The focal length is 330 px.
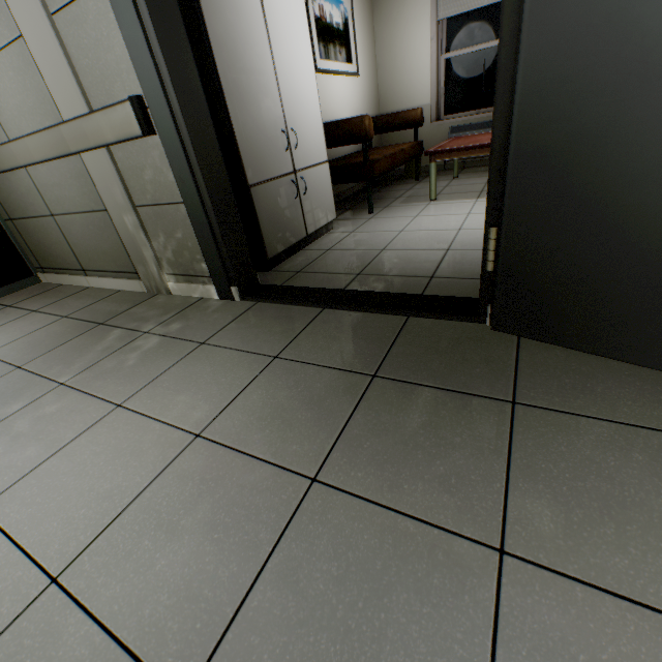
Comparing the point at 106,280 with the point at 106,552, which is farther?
the point at 106,280

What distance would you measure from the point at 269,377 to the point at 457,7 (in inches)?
235

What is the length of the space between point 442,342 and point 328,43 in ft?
14.7

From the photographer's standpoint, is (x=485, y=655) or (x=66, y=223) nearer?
(x=485, y=655)

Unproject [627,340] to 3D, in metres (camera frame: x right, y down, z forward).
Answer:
(0.99, 0.03, 1.11)

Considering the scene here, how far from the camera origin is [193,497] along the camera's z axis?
1002mm

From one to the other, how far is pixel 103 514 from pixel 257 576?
552 millimetres

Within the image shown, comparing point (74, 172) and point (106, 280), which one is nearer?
point (74, 172)

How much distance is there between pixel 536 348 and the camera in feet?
4.38

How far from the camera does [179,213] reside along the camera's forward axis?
209 cm

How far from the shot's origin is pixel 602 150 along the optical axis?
0.94 metres

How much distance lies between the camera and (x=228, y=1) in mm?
1974

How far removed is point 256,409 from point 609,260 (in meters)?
1.31

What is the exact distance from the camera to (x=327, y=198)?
127 inches

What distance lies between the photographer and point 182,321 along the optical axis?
2.11 m

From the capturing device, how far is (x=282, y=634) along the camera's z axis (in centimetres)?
69

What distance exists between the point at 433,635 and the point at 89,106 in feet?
9.28

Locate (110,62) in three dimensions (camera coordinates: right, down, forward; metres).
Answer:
(-1.16, -1.41, 1.74)

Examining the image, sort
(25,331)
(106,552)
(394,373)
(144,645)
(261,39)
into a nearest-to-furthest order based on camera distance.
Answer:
(144,645)
(106,552)
(394,373)
(261,39)
(25,331)

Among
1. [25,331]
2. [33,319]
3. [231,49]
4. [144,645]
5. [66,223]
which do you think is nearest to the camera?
[144,645]

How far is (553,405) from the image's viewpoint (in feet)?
3.53

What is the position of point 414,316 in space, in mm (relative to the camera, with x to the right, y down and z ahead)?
(427, -77, 1698)

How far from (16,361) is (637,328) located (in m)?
3.04
